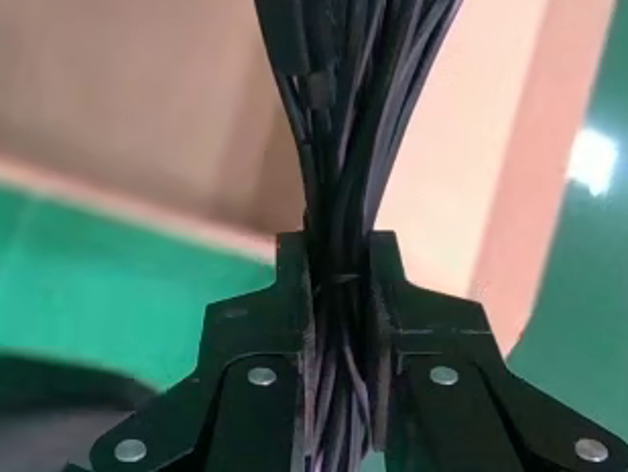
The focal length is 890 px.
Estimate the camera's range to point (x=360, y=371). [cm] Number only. 14.7
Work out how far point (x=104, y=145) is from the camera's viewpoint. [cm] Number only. 43.3
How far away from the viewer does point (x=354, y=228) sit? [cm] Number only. 14.4
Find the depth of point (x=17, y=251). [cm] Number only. 41.7
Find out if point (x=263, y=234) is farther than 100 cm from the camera no
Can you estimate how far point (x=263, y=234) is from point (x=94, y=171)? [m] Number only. 0.097
